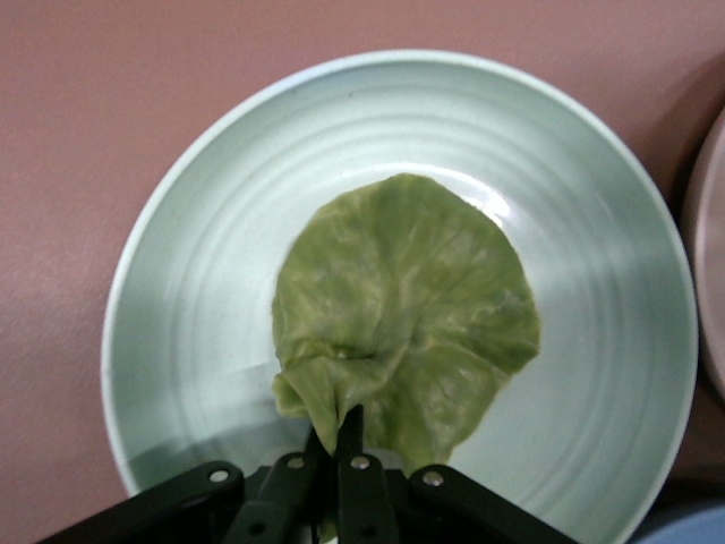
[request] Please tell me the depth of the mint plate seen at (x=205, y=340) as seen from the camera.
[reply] 0.150 m
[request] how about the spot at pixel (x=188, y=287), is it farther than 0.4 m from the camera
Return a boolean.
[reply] false
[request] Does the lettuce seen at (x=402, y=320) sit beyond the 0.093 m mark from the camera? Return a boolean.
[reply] true
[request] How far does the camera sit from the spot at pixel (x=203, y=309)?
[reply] 0.149 m
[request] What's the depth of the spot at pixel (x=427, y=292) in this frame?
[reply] 0.148 m
